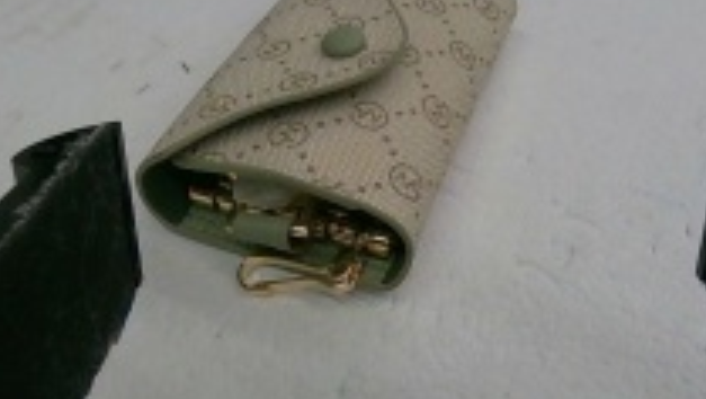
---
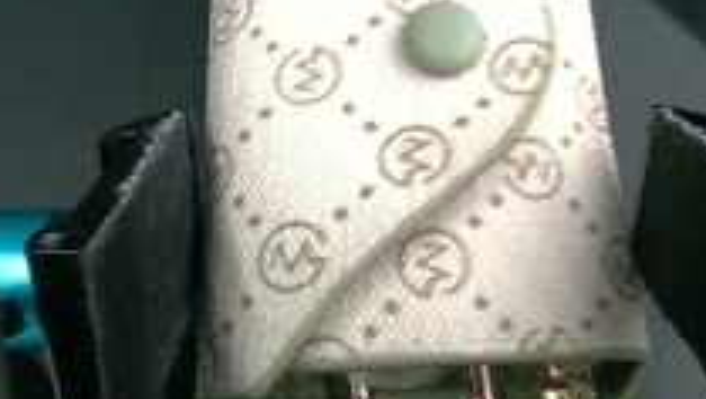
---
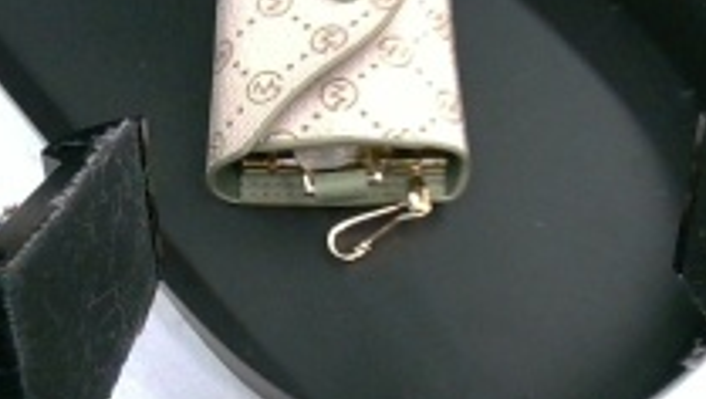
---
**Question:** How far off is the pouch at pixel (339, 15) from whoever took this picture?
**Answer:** Approximately 171 millimetres

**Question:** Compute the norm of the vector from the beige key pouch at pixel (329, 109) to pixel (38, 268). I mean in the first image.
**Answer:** Approximately 91 millimetres

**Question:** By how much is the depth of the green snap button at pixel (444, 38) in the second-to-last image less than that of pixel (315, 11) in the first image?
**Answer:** 96 millimetres

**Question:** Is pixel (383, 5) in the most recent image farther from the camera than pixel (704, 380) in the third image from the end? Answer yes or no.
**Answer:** Yes

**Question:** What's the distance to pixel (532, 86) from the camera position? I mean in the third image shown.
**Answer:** Approximately 206 millimetres

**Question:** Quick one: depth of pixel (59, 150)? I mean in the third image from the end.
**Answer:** Approximately 92 millimetres

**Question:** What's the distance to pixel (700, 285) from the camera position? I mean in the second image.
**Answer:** Approximately 82 millimetres

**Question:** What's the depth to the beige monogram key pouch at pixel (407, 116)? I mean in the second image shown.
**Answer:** Approximately 86 millimetres

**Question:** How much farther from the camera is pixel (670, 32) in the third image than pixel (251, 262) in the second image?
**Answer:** 117 millimetres

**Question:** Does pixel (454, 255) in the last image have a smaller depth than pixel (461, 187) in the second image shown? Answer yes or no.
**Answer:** No

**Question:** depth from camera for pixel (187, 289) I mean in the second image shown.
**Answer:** Approximately 89 millimetres

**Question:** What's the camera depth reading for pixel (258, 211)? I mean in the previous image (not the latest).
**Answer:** Approximately 86 millimetres

